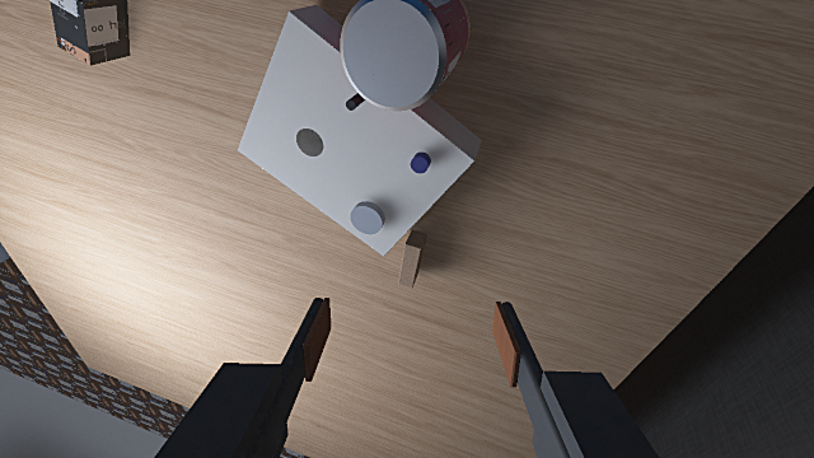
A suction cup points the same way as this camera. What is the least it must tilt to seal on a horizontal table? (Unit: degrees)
39
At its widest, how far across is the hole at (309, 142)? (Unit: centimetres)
3.0
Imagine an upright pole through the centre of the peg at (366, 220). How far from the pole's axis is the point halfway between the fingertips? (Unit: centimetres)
16.6
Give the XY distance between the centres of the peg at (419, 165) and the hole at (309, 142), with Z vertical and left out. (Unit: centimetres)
11.7
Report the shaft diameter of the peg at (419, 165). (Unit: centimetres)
1.7
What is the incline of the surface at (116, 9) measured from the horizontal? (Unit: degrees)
90
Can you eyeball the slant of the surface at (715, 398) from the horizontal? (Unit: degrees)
90
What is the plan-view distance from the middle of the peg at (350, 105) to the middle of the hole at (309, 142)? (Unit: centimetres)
8.4
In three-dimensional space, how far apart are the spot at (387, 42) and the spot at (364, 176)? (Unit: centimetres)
15.8
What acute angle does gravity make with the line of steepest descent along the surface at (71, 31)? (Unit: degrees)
90
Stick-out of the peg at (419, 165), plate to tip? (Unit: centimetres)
1.1
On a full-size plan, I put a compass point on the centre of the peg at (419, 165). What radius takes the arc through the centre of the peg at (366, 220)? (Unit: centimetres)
9.4
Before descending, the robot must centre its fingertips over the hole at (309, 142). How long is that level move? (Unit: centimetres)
17.6
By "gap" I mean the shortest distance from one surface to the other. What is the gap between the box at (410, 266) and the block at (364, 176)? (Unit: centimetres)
1.2
